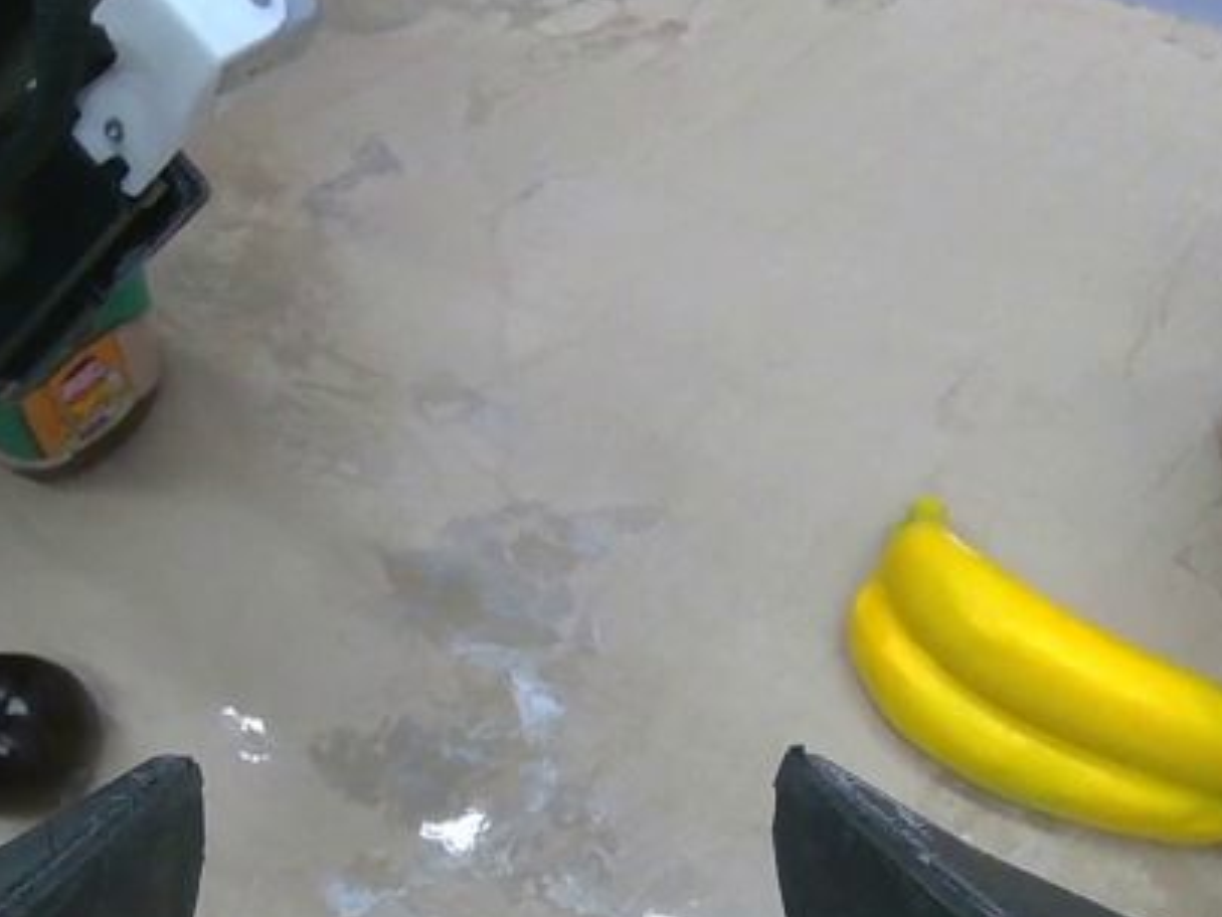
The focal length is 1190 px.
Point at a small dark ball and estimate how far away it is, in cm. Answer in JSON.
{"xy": [10, 725], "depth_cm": 42.8}
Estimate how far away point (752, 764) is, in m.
0.441
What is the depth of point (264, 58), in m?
0.322
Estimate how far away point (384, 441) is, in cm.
52.1
